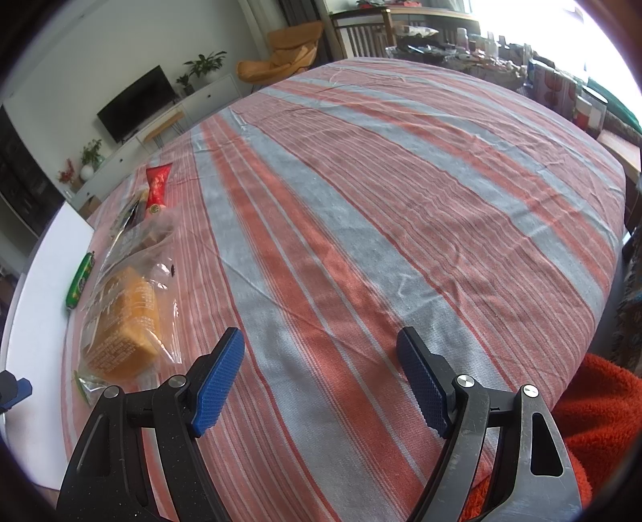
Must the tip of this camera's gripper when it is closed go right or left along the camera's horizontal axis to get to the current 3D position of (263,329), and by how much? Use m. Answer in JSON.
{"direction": "left", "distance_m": 0.034}

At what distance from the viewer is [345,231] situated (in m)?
0.171

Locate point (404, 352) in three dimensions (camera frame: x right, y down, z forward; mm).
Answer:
(40, 40, 105)

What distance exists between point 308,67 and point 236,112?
1664 millimetres

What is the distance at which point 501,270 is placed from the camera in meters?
0.122

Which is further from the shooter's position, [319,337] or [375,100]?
[375,100]

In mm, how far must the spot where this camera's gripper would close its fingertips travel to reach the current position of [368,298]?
34

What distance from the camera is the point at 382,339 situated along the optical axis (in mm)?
124

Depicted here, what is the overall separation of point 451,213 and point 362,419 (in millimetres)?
143

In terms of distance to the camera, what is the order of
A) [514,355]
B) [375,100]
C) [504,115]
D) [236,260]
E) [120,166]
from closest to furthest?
[514,355] → [236,260] → [504,115] → [375,100] → [120,166]

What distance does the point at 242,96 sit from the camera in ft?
7.242

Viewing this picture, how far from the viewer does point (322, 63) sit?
1.913 metres

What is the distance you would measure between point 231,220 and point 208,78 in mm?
2863

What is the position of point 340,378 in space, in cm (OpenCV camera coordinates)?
(1.2, 5.8, 11.8)

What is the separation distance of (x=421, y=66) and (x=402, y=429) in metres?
0.610

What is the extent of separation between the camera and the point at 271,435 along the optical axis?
10.8 centimetres

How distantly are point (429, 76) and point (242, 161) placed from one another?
382 millimetres

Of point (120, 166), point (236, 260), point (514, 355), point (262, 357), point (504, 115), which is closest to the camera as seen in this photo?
point (514, 355)

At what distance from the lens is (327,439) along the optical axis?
101 millimetres

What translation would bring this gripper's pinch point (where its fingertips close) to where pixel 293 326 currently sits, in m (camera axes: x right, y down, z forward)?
(-0.015, -0.001, 0.013)

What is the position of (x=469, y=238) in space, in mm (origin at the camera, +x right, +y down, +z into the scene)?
(100, -18, 140)

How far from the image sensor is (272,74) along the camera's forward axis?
4.651 feet

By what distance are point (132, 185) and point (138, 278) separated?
40.7 centimetres

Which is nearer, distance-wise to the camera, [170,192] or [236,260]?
[236,260]

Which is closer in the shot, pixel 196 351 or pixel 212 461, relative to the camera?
pixel 212 461

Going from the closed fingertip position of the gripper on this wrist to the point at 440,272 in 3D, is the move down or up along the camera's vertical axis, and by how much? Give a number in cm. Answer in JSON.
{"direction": "up", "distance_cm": 3.2}

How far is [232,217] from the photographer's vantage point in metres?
0.216
